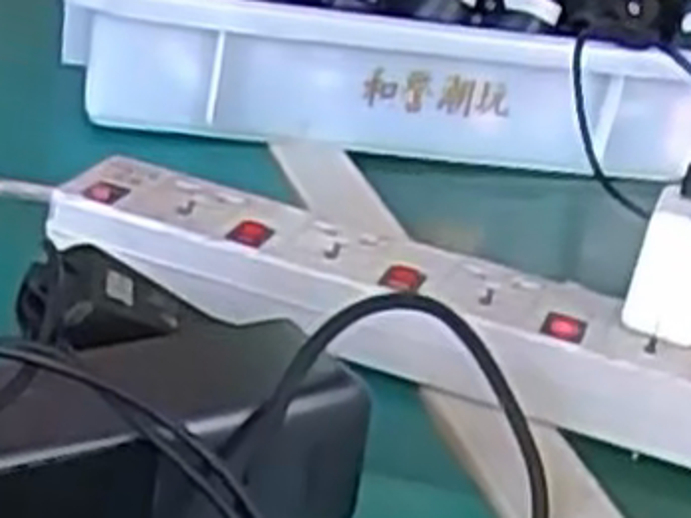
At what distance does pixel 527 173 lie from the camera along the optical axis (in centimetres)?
80.8

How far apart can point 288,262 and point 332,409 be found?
136 mm

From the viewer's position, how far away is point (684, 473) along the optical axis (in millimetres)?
522

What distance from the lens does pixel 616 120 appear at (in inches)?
30.98

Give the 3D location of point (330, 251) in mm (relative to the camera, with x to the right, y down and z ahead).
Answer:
(-6, -3, 558)

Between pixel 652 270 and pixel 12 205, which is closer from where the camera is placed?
pixel 652 270

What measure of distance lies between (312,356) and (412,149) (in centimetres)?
37.9

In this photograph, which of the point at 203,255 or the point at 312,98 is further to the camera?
the point at 312,98

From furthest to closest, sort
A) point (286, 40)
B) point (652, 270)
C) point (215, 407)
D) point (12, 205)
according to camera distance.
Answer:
1. point (286, 40)
2. point (12, 205)
3. point (652, 270)
4. point (215, 407)

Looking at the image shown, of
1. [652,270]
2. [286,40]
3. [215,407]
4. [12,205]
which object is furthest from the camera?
[286,40]

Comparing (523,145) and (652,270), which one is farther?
(523,145)

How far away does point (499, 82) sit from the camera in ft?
2.522

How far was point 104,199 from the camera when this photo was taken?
57.5cm

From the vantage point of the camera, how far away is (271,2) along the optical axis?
28.60 inches

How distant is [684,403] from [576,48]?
0.952 ft

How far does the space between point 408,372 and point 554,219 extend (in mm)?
302

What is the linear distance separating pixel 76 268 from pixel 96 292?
0.012 m

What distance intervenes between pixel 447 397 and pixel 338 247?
71 millimetres

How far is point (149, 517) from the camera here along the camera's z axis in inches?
16.18

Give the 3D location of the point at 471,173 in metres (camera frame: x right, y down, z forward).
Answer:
(0.070, -0.048, 0.807)

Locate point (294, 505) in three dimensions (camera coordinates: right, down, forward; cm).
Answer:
(-1.5, 7.3, 43.2)

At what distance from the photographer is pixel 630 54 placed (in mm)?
763

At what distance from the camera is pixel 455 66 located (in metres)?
0.757
